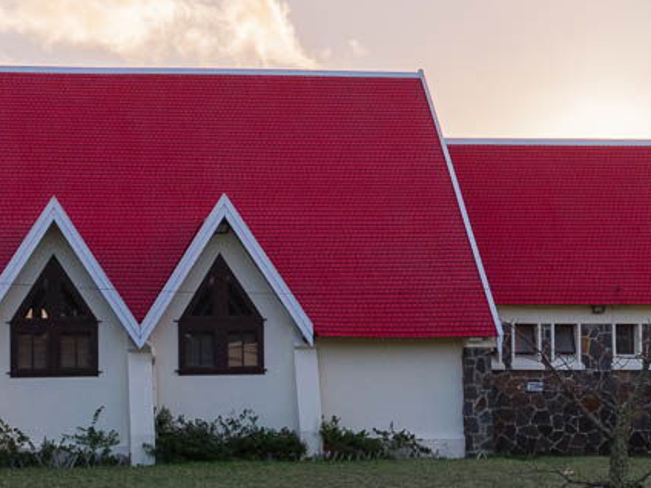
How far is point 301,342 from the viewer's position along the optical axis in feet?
92.2

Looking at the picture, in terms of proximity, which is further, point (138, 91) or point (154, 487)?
point (138, 91)

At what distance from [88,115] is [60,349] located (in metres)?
6.23

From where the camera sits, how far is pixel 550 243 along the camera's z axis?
31653mm

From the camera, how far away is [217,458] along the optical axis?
2702 centimetres

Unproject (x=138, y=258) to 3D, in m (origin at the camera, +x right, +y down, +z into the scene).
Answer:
(-3.76, 0.30, 28.57)

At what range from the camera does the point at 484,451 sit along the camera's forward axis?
29031 millimetres

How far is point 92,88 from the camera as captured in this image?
104 ft

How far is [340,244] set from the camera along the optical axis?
29.8 metres

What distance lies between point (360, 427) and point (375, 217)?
463 cm

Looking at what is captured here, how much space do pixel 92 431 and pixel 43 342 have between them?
2.02 meters

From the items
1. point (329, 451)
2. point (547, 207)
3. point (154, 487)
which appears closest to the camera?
point (154, 487)

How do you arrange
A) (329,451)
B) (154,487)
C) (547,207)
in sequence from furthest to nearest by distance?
1. (547,207)
2. (329,451)
3. (154,487)

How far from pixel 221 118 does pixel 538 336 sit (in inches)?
330

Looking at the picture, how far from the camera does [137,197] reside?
1165 inches

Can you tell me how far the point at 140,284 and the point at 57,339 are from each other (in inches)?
79.1

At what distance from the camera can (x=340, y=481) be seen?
75.6ft

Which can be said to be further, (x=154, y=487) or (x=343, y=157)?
(x=343, y=157)

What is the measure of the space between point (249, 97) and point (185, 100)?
1510 mm

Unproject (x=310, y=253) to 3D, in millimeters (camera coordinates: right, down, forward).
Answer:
(-304, 203, 29413)

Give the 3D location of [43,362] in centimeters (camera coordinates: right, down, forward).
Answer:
(-542, 229, 2726)

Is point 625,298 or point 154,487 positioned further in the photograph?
point 625,298

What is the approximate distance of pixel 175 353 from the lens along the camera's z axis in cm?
2782
